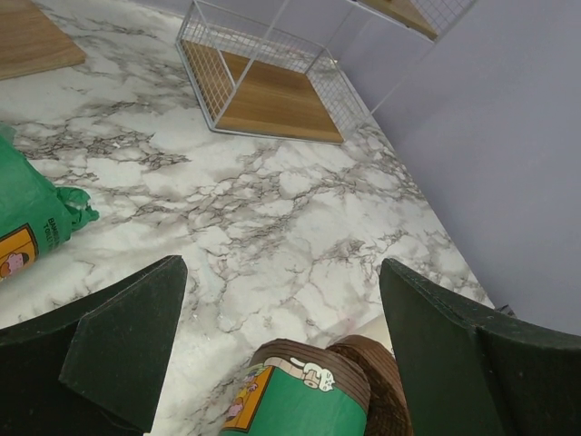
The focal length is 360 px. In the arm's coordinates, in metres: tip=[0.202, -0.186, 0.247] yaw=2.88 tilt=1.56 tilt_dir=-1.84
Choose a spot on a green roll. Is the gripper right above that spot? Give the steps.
Green roll: at (301, 390)
Going straight down, the gripper lands at: (136, 391)
Offset right in the image ≈ 0.106 m
Offset up in the image ≈ -0.005 m
Image right, in the arm's axes = (cos(yaw), sin(yaw)) = (cos(2.88), sin(2.88)) = (-0.966, 0.259)
Image up, in the arm's axes = (-sin(yaw), cos(yaw)) = (-0.259, -0.966)
Move = offset right × image right + offset up × image up = 0.106 × (-0.966, 0.259) + (-0.005) × (-0.259, -0.966) = (-0.101, 0.032) m
Target = tip + move = (0.202, -0.186) + (-0.101, 0.032) = (0.101, -0.154) m
Distance to move = √((-0.101)² + 0.032²) = 0.106 m
Lined up (within 0.02 m)? 0.106 ≥ 0.02, so no
